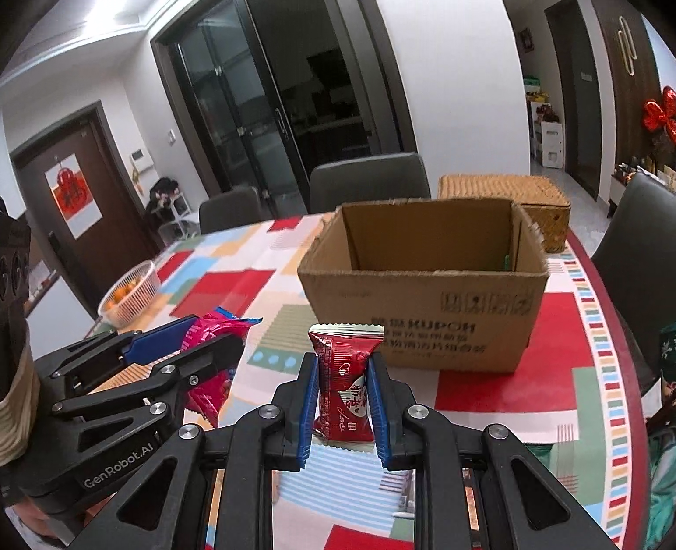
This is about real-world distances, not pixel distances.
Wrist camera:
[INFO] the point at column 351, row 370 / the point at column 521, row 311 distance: 17.2 cm
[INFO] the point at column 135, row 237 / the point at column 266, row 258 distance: 197.2 cm
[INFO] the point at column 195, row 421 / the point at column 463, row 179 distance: 64.6 cm
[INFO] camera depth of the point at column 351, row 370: 10.5 cm
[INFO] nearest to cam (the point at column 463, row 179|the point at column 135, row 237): The point at column 463, row 179
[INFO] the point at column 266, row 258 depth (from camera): 63.3 cm
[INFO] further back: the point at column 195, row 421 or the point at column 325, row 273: The point at column 195, row 421
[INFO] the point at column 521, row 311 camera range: 18.9 cm
